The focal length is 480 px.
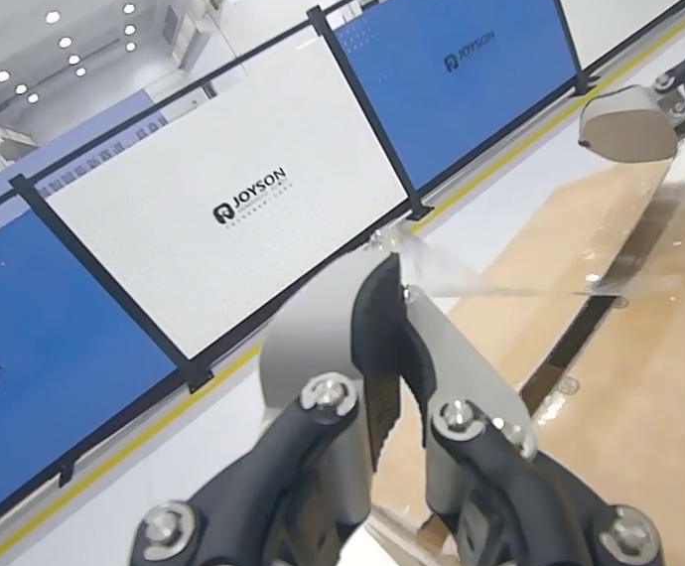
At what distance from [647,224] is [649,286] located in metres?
0.058

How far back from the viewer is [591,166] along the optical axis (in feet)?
6.861

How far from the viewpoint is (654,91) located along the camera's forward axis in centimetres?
21.5

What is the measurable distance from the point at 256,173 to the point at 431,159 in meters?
0.985

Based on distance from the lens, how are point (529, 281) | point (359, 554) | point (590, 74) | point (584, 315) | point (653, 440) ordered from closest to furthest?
point (653, 440)
point (584, 315)
point (529, 281)
point (359, 554)
point (590, 74)

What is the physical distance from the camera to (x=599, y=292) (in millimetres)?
251

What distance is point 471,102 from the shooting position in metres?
2.676

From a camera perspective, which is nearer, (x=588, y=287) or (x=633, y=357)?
(x=633, y=357)

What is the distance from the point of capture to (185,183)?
87.36 inches

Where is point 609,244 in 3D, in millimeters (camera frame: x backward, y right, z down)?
(-278, 164, -24)

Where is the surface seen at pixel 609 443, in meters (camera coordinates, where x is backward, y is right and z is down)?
(-0.182, 0.109, 0.066)

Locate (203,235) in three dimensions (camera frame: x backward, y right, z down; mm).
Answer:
(-2294, -650, -222)

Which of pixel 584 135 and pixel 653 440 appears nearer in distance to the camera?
pixel 653 440

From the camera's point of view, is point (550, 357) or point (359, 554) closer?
point (550, 357)

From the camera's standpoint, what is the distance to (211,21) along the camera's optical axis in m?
8.613

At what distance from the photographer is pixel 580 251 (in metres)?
0.290

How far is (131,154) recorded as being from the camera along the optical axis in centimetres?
211.4

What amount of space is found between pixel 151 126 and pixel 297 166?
671mm

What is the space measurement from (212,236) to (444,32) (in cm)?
163.3

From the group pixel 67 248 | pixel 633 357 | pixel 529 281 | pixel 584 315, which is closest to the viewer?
pixel 633 357

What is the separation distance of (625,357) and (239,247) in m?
2.263

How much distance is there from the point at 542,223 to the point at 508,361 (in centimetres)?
14.8

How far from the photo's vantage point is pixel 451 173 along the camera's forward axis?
2.728 metres
